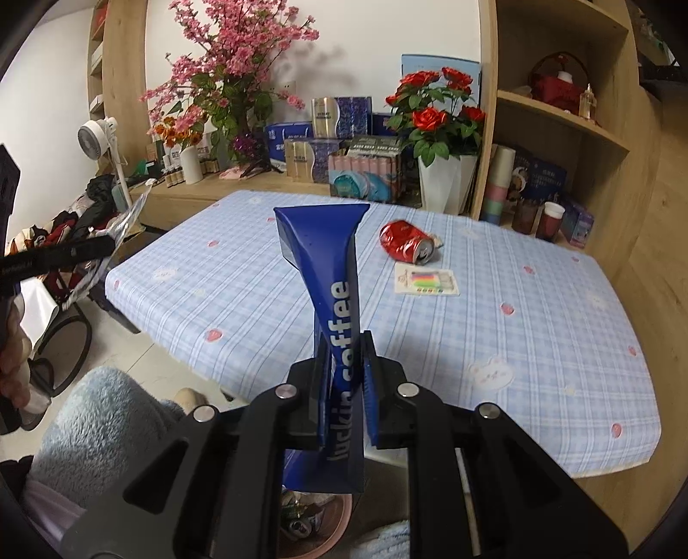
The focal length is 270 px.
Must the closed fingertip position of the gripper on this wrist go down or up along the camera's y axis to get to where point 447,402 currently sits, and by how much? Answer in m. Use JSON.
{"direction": "down", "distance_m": 0.109}

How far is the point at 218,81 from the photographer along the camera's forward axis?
2.822 feet

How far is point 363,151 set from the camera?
0.79 m

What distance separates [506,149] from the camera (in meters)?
0.53

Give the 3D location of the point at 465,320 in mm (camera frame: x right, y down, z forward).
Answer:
(180, 67, 365)

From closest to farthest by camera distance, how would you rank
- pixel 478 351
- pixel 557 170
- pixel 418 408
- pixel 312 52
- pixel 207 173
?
pixel 418 408
pixel 478 351
pixel 557 170
pixel 312 52
pixel 207 173

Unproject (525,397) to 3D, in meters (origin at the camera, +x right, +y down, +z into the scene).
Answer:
(0.228, 0.153, 0.251)

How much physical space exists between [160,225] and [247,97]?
901 millimetres

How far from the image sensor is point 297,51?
0.83 m

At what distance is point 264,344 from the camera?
33.9 centimetres

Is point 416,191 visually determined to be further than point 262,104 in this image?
No

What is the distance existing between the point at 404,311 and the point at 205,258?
1.367 ft

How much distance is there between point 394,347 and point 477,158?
553mm

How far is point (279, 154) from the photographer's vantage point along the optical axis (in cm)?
105.9

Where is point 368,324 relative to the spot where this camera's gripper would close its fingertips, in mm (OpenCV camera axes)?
(33, 31, 239)

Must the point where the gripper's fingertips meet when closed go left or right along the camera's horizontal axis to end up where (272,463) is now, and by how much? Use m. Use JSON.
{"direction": "left", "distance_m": 0.018}

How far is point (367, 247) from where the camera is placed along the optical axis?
1.732 feet

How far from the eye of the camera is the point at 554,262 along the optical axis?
19.13 inches

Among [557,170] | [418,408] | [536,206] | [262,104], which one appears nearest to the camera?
[418,408]

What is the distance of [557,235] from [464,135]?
1.524ft

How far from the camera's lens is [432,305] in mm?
394

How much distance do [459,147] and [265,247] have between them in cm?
52.4

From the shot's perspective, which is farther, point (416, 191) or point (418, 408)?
point (416, 191)

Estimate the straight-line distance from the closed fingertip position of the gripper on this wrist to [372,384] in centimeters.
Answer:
4.6

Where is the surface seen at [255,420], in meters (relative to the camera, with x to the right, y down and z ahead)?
(-0.025, 0.041, 0.064)

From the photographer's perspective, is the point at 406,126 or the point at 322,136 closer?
the point at 406,126

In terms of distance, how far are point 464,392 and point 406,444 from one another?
256 mm
